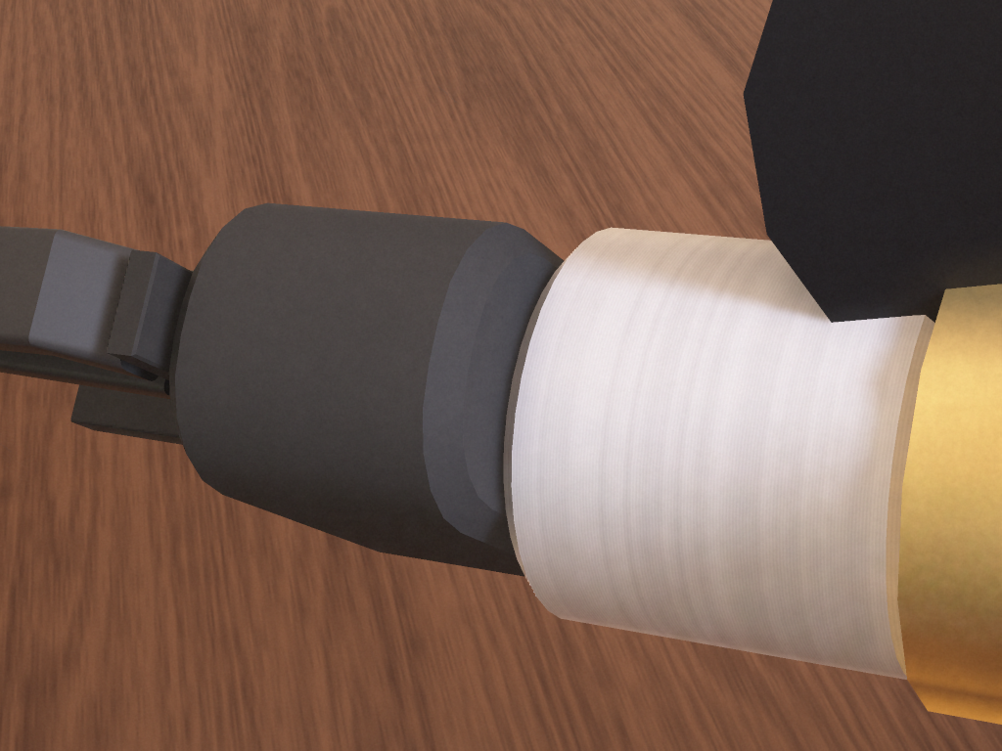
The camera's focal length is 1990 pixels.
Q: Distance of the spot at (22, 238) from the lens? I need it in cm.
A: 33.9
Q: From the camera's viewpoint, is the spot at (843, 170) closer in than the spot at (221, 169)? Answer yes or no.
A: Yes.
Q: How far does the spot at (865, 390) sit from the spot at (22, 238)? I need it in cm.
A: 14.4
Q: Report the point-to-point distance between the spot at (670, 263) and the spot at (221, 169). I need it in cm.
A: 70.1
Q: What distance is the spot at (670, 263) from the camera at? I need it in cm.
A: 32.9
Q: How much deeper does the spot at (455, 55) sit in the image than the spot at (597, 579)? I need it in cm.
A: 82.7
